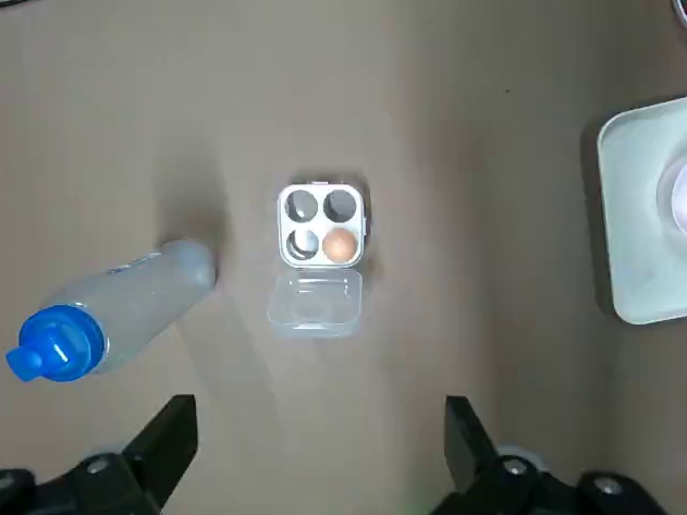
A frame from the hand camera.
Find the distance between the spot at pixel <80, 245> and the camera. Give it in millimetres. 577 millimetres
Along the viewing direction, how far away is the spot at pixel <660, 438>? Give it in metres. 0.574 metres
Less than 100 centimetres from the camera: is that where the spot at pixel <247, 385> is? yes
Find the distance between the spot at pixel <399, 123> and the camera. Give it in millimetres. 518 millimetres
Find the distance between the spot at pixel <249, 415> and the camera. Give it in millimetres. 611 millimetres
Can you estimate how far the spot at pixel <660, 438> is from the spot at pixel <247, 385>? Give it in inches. 22.9 inches
